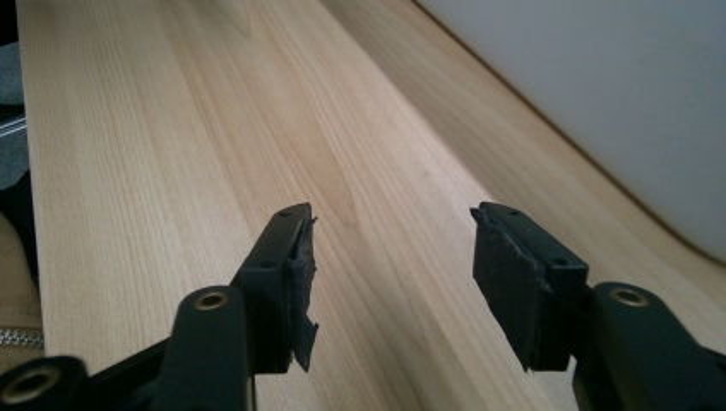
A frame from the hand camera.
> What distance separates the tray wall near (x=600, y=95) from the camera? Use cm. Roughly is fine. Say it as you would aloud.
thirteen centimetres
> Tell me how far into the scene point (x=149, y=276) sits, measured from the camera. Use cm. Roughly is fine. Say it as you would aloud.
fourteen centimetres
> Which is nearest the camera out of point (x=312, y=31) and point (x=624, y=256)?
point (x=624, y=256)
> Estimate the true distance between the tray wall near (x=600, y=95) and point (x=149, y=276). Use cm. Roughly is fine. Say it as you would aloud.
eighteen centimetres
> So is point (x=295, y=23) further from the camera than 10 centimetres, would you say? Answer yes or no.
yes
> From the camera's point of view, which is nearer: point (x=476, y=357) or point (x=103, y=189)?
point (x=476, y=357)
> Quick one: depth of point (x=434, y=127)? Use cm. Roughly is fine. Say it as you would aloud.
seventeen centimetres
